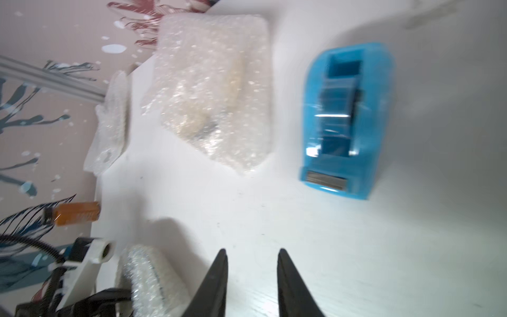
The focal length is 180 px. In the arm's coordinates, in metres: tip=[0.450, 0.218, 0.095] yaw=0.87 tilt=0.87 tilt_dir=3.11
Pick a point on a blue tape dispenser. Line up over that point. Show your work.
Blue tape dispenser: pixel (345, 121)
Going straight down, the gripper lands at: (306, 231)
Offset right in the picture ≈ 0.044 m
Offset up in the picture ≈ 0.075 m
Picture right, in the arm's axes = (cos(yaw), sin(yaw)) = (cos(0.87), sin(0.87)) = (0.645, 0.764)
Picture up, in the arm's axes = (-sin(yaw), cos(yaw)) = (-0.764, 0.645)
Move = offset right * picture right + offset up * picture up = 0.044 * (0.645, 0.764) + 0.075 * (-0.764, 0.645) = (-0.029, 0.082) m
Goal = tip + move = (0.450, 0.218) + (-0.029, 0.082) = (0.421, 0.300) m
Distance to move = sqrt((-0.029)^2 + 0.082^2) = 0.087 m
Lined up to begin with (within 0.02 m)? 0.087 >= 0.02, so no
